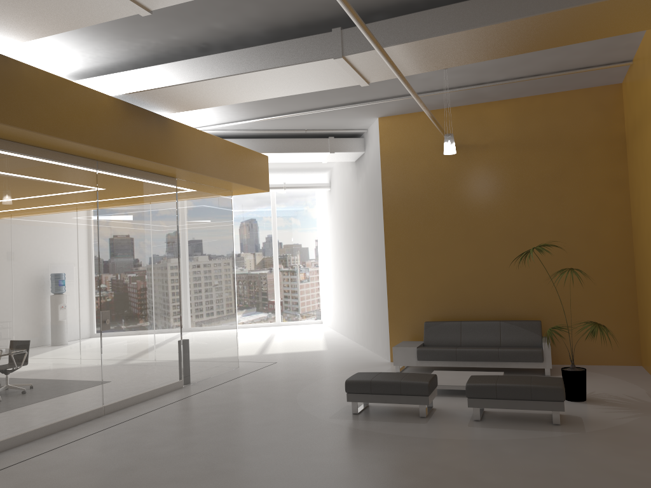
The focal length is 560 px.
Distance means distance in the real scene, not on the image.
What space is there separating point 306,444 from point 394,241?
5.30m

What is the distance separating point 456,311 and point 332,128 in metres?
4.24

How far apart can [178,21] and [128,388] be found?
4.76 meters

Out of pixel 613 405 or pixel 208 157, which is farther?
pixel 208 157

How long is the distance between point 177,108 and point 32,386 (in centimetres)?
396

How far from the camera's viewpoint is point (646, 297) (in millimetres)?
8049

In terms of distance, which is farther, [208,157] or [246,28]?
[208,157]

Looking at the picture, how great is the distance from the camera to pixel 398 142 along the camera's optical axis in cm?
1030

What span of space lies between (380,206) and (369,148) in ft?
4.52

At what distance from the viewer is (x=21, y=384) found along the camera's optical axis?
6099mm

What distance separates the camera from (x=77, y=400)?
681cm

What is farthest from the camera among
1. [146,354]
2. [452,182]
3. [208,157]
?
[452,182]

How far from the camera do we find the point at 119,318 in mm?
7575

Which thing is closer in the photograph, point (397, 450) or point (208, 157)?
point (397, 450)

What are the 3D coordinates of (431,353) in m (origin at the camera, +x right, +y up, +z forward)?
(1.67, -1.73, 8.91)

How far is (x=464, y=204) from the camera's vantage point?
9.85 metres

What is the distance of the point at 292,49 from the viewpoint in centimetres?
628

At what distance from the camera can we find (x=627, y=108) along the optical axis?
28.6 feet

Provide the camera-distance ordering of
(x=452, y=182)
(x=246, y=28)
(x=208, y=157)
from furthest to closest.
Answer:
(x=452, y=182) > (x=208, y=157) > (x=246, y=28)

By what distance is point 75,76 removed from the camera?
301 inches

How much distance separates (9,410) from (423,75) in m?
6.78

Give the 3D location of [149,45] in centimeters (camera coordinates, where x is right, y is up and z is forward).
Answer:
(-211, 237, 674)

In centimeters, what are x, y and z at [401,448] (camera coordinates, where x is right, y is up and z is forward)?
(72, -194, 536)
